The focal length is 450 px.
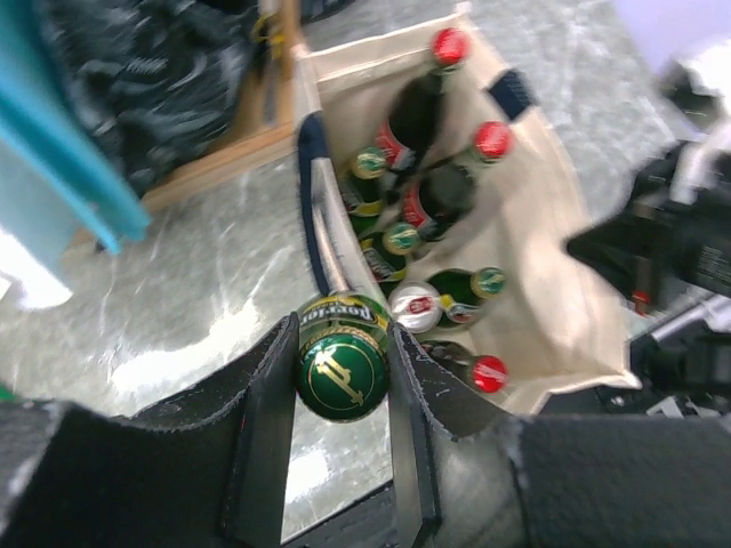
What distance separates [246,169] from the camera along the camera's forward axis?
1.875 feet

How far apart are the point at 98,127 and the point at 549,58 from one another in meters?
0.65

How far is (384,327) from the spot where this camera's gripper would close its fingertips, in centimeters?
1.3

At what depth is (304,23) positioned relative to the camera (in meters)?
0.63

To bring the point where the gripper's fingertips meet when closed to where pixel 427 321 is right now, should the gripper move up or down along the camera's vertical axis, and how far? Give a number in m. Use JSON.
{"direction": "down", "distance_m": 0.026}

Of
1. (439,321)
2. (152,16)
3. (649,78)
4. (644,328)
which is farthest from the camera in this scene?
(649,78)

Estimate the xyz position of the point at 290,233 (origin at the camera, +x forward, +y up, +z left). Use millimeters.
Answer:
(574, 56, 94)

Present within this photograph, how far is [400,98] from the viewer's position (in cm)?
40.1

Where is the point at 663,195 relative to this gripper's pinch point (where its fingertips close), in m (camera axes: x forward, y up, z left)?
(0.098, 0.063, -0.173)

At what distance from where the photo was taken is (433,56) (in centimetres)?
33.3

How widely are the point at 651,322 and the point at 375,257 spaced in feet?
1.45

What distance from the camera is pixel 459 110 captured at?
16.58 inches

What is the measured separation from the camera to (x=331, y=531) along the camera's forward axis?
0.09 m

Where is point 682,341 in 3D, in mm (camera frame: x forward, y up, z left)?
(617, -91, -444)

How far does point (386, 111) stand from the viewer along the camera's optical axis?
17.03 inches

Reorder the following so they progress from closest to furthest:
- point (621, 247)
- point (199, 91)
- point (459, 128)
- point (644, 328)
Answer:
1. point (621, 247)
2. point (199, 91)
3. point (459, 128)
4. point (644, 328)

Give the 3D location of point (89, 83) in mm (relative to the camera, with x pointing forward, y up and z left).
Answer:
(277, 121, 172)

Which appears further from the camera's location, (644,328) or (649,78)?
(649,78)

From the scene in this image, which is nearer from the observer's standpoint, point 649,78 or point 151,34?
point 151,34

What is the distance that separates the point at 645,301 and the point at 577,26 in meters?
0.60

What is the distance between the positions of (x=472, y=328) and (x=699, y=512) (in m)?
0.54

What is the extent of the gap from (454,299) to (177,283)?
33.1 centimetres

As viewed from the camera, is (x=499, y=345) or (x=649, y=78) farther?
(x=649, y=78)

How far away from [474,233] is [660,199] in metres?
0.26

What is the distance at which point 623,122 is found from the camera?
678mm

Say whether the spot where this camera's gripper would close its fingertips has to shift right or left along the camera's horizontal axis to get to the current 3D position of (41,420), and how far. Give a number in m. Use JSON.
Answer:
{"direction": "left", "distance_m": 0.018}

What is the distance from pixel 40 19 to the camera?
0.23m
